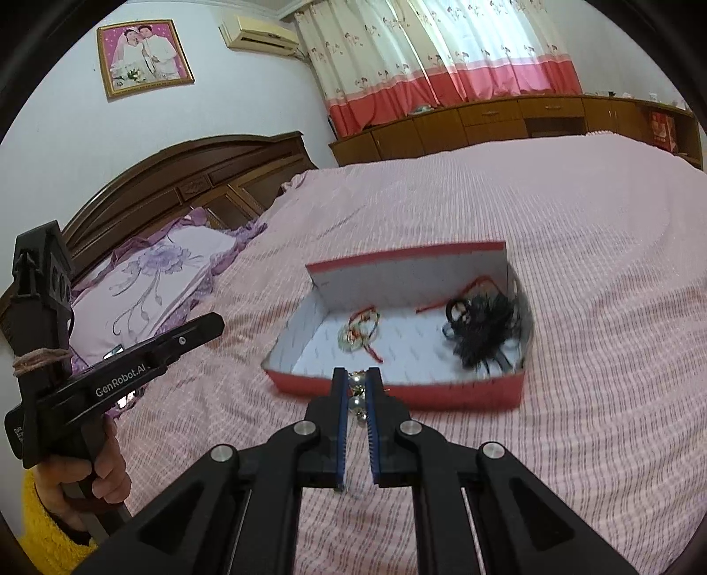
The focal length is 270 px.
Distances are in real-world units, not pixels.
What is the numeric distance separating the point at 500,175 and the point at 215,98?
61.69 inches

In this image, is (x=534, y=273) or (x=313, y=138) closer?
(x=534, y=273)

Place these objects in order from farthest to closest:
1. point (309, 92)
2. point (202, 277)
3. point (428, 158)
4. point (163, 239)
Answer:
point (309, 92) → point (428, 158) → point (163, 239) → point (202, 277)

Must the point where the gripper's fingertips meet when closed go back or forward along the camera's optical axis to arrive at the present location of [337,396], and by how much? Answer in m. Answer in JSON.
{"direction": "back", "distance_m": 0.032}

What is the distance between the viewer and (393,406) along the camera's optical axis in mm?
90

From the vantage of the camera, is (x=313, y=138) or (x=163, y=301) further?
(x=313, y=138)

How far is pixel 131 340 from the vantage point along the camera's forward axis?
0.492 meters

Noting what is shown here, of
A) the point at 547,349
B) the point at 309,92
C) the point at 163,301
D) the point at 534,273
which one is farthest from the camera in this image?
the point at 309,92

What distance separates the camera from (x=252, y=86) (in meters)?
1.309

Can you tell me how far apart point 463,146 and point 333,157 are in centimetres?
112.9

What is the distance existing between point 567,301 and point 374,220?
0.505 metres

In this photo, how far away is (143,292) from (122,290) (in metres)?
0.076

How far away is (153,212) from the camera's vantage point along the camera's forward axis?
2.685 ft

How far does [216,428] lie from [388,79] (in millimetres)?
2635

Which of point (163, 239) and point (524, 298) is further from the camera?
point (163, 239)

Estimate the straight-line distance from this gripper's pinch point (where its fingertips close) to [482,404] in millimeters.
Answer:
136

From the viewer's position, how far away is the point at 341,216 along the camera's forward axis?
2.672 ft

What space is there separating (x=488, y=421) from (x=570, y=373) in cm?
9.3

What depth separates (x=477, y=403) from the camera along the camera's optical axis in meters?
0.200

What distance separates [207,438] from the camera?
267 mm

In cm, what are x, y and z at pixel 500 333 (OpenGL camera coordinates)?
(14.8, -2.8, -24.5)

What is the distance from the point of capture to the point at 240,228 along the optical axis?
0.904 meters

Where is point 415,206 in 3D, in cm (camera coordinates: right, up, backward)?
(15.3, 25.3, -64.2)

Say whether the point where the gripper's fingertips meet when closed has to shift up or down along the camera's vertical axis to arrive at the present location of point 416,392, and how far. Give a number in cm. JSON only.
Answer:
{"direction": "down", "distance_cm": 3.5}

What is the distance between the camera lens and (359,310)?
405 millimetres

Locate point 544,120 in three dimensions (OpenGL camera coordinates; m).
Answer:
(1.501, 1.477, -1.359)

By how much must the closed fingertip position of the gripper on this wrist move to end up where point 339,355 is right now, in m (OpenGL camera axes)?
(-0.020, -0.025, -0.209)
